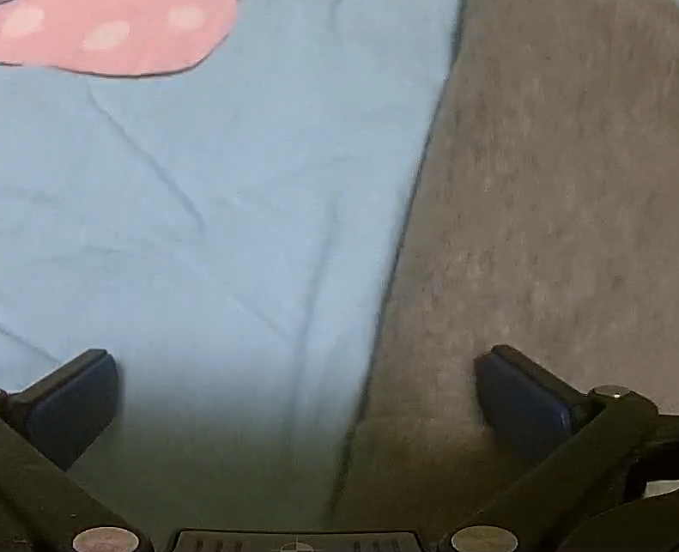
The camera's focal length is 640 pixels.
Query: How far away does the light blue bed sheet at column 33, row 184 sit from the point where this was shot?
Result: 18.6 cm
Query: Say whether the spot at pixel column 584, row 434 is located less than 5.7 cm from the camera that shot this. Write 1 for yes and 0 for no.
Result: 0
Query: How far would I have to move to get from the light blue bed sheet at column 33, row 184 to the spot at pixel column 117, row 102 in a straight line?
Result: 4.2 cm
Query: How far is the spot at pixel column 208, row 425 from where the picture was taken?
Result: 17.2 cm
